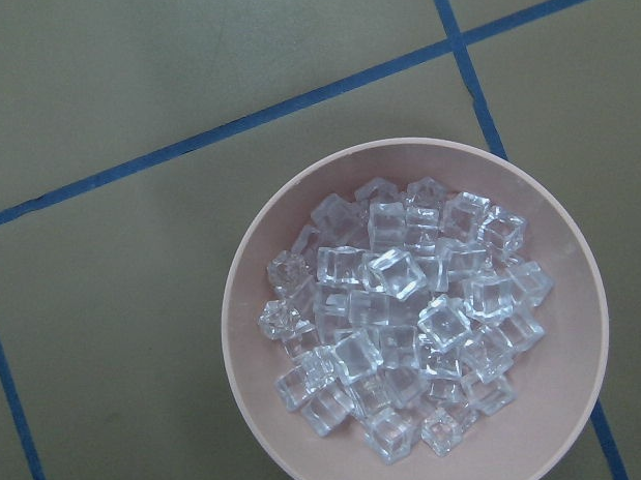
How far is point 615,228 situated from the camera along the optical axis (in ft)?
1.107

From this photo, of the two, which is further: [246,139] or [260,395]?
[246,139]

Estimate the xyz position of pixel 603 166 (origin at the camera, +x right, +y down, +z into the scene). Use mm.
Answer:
(200, -52, 339)

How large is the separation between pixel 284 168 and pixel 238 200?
0.042m

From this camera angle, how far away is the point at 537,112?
0.343 meters

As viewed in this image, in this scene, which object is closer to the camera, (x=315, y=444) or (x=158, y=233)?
(x=315, y=444)

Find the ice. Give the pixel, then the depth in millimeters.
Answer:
(401, 324), 288 millimeters

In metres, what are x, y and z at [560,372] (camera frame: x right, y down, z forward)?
(0.137, 0.076, 0.273)

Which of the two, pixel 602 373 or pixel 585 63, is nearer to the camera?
pixel 602 373

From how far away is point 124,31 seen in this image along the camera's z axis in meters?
0.365

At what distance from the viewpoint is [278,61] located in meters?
0.356

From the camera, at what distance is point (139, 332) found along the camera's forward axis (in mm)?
361

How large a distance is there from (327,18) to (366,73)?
0.051 metres

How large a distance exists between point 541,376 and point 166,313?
0.853 feet

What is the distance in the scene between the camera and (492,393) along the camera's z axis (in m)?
0.296

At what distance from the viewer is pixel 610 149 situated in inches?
13.33

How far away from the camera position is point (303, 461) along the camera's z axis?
0.875 feet

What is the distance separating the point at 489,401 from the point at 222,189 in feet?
0.766

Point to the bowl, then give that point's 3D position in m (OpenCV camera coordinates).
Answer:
(246, 335), at (-0.043, 0.056, 0.281)
